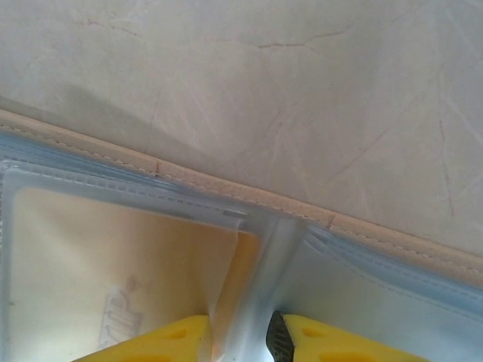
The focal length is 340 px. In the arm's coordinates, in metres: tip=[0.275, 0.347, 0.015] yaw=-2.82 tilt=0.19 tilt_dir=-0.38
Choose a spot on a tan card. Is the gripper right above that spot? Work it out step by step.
Tan card: at (96, 289)
Where the gripper would land: (245, 332)
Gap right in the image ≈ -0.039 m
Gap up in the image ≈ 0.012 m
Image right, in the arm's axes = (cos(yaw), sin(yaw)) = (cos(-2.82), sin(-2.82)) = (-0.949, -0.316)
Image up, in the arm's axes = (-sin(yaw), cos(yaw)) = (0.316, -0.949)
Move = gap right × image right + gap up × image up = -0.039 × (-0.949, -0.316) + 0.012 × (0.316, -0.949) = (0.041, 0.001) m
Target = tip + move = (0.275, 0.347) + (0.041, 0.001) = (0.316, 0.348) m
Length of the move = √(0.041² + 0.001²) = 0.041 m
Lined up (within 0.02 m)? 0.041 ≥ 0.02, so no
